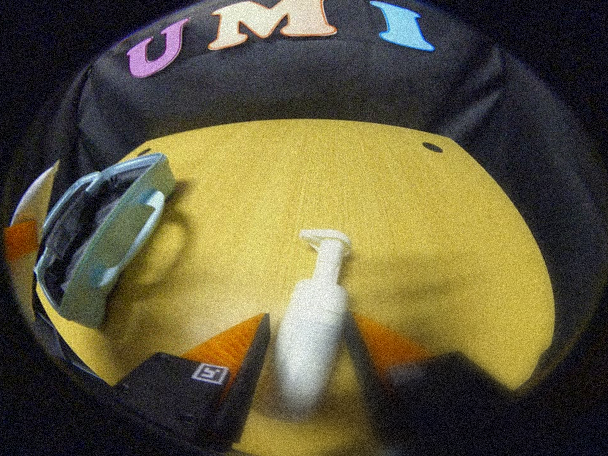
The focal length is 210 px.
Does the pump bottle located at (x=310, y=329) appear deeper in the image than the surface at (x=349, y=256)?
Nope
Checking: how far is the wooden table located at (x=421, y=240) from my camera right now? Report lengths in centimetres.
Approx. 22.3 centimetres
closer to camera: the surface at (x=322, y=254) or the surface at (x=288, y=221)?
The surface at (x=322, y=254)
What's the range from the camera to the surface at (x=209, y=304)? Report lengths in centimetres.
Approx. 17.4 centimetres
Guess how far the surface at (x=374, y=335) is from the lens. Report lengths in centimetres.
Approx. 10.8 centimetres
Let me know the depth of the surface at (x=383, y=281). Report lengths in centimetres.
Approx. 19.2 centimetres
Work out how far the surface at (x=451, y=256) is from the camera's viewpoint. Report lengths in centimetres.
Approx. 20.4 centimetres
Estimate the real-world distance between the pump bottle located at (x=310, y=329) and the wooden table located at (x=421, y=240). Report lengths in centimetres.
Approx. 18.5 centimetres
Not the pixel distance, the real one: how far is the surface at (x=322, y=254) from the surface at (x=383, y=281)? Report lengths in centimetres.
Approx. 7.7 centimetres
